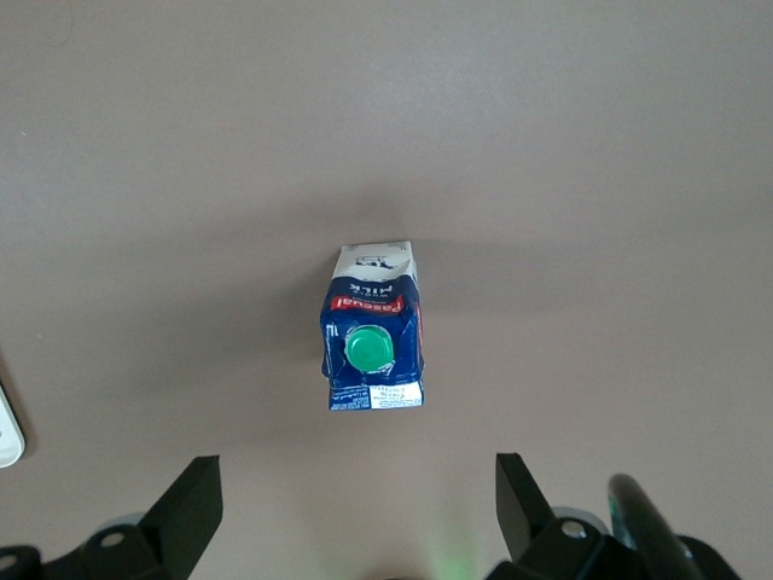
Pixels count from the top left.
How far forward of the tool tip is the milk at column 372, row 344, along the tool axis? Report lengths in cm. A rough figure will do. Approx. 16 centimeters.
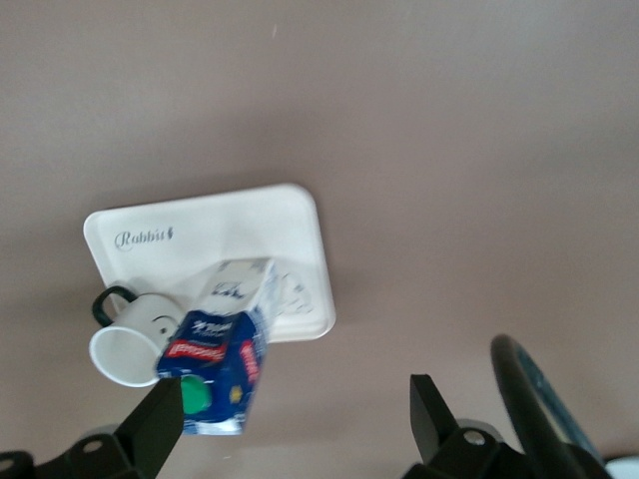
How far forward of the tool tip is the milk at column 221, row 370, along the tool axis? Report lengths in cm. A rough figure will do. Approx. 15 centimeters.
